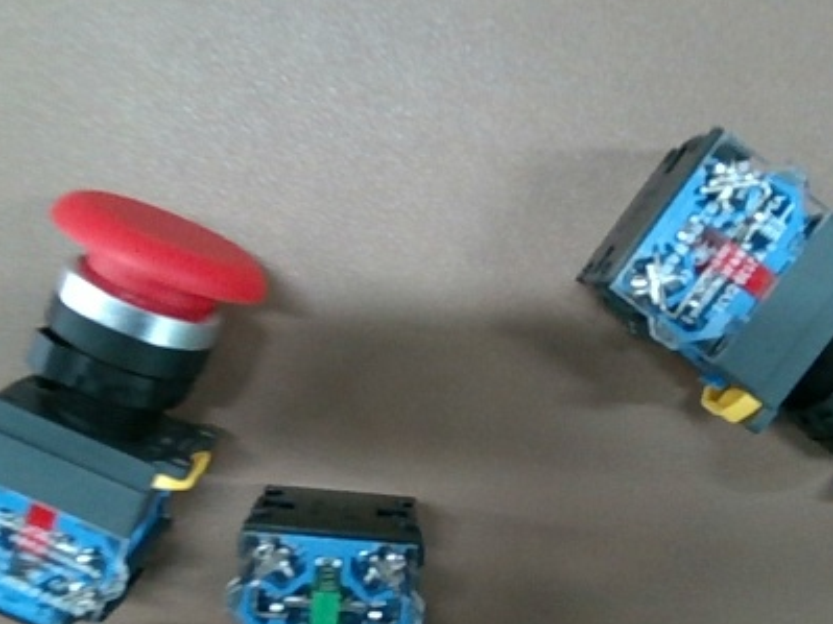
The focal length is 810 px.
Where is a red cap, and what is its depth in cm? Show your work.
Pixel: (151, 255)
Edges: (55, 219), (258, 301)
Apparent size = √((258 − 55)² + (301 − 219)²) = 219 px
Real size ≈ 3.7 cm
Depth = focal length × real size / apparent size = 810 × 3.7 / 219 = 13.7 cm
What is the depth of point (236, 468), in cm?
17.5
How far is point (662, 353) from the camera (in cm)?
17.3
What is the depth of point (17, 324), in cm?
16.7
